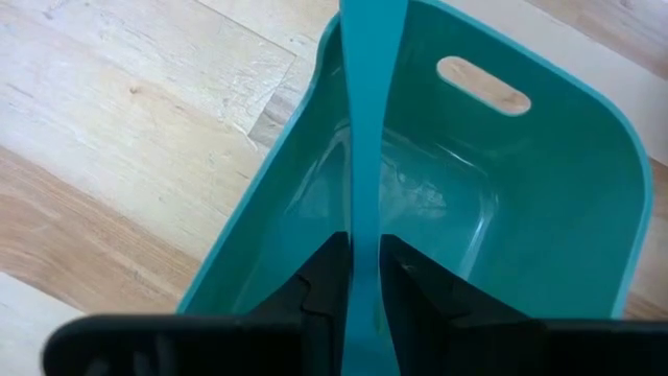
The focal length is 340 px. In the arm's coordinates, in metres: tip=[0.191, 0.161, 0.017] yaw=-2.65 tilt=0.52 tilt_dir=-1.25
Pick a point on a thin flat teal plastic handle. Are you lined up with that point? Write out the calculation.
Thin flat teal plastic handle: at (367, 136)
Where the gripper would land: (367, 248)
Offset right in the picture ≈ -0.003 m
Offset up in the picture ≈ 0.031 m
Picture right, in the arm's axes = (cos(yaw), sin(yaw)) = (cos(-2.65), sin(-2.65)) = (-0.882, -0.472)
Picture up, in the arm's axes = (-sin(yaw), cos(yaw)) = (0.472, -0.882)
Move = offset right * picture right + offset up * picture up = -0.003 * (-0.882, -0.472) + 0.031 * (0.472, -0.882) = (0.017, -0.026) m
Goal = tip + move = (0.191, 0.161) + (0.017, -0.026) = (0.208, 0.135) m
Length of the move = sqrt(0.017^2 + (-0.026)^2) = 0.031 m
Lined up (within 0.02 m)? 0.031 >= 0.02, so no
